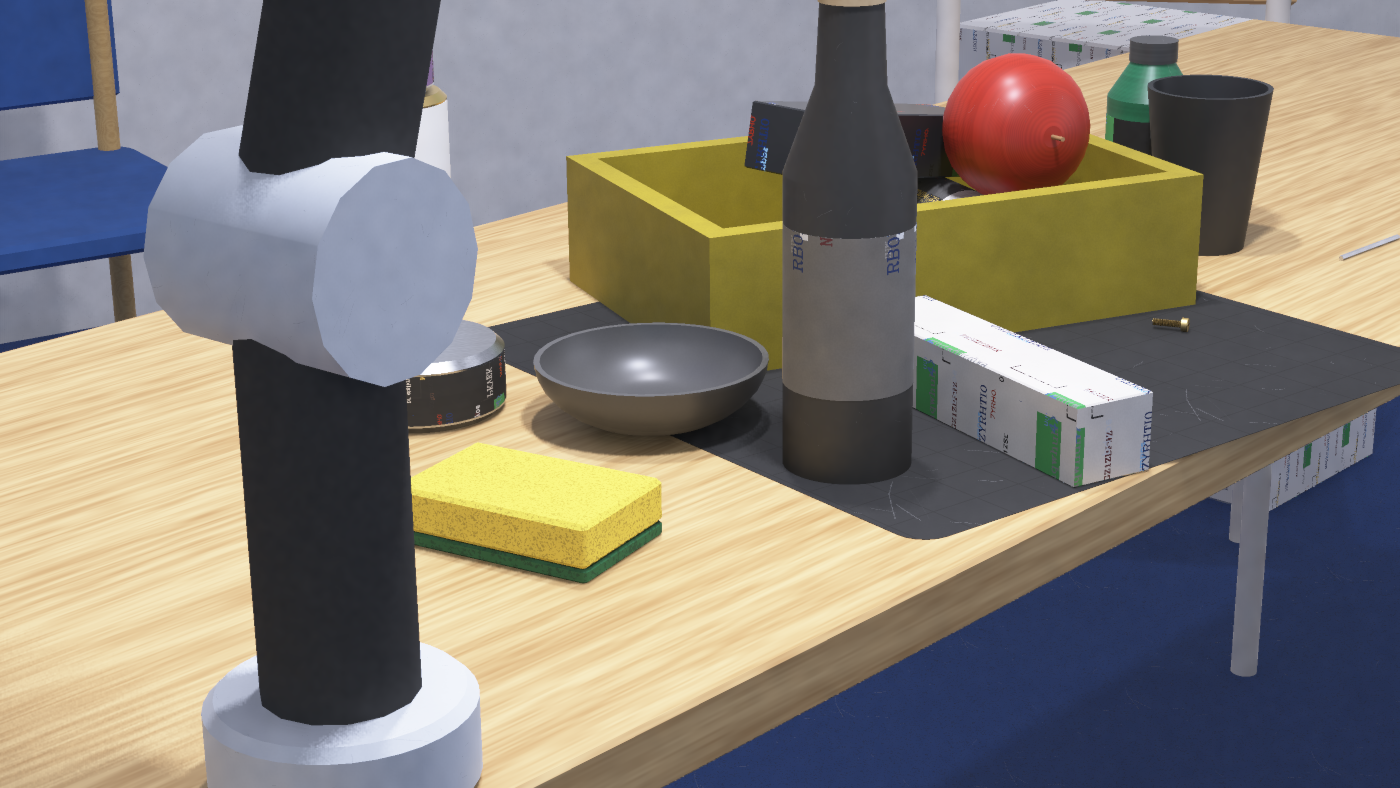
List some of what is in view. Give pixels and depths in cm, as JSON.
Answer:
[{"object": "cup", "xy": [1213, 146], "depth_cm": 137.5}, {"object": "sponge", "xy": [534, 511], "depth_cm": 95.8}]

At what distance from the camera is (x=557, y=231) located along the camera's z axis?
147.4 cm

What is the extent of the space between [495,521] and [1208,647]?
5.841ft

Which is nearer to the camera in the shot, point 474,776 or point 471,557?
point 474,776

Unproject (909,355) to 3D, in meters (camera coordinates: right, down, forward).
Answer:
(0.095, -0.017, 1.050)

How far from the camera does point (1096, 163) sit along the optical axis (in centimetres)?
135.6

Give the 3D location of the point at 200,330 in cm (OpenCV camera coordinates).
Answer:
(-15.9, -2.0, 73.9)

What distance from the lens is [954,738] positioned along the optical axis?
2.404 metres

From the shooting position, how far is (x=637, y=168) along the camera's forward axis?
134.8 cm

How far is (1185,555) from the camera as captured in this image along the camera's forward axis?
285.0cm

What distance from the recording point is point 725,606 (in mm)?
929

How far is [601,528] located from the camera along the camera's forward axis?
95.4 cm

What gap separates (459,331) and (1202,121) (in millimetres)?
483

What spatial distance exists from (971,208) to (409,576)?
1.792ft

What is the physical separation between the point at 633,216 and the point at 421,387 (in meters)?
0.201

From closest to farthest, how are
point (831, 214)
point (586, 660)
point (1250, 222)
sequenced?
1. point (586, 660)
2. point (831, 214)
3. point (1250, 222)

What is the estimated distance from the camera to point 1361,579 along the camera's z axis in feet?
9.109
